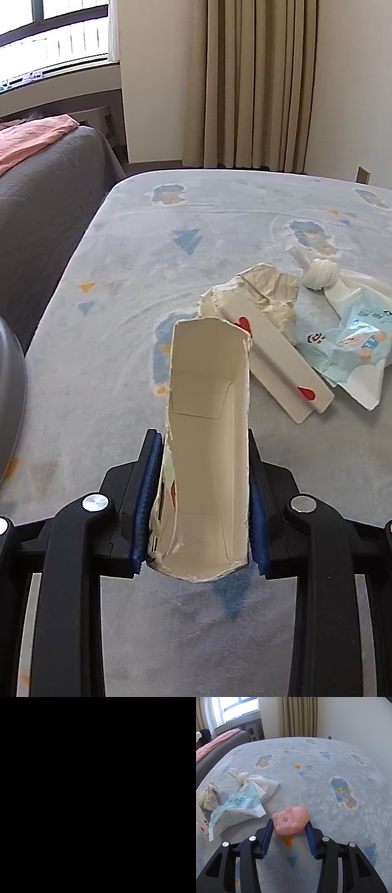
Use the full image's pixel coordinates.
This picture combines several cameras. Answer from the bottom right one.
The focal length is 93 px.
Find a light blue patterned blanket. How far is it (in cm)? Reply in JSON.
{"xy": [319, 772], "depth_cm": 20.5}
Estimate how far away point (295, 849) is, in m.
0.111
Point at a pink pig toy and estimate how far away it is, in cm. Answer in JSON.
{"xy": [291, 820], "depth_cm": 10.3}
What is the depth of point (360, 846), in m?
0.097
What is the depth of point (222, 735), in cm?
58.9
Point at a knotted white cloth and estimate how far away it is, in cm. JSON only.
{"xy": [253, 781], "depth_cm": 17.1}
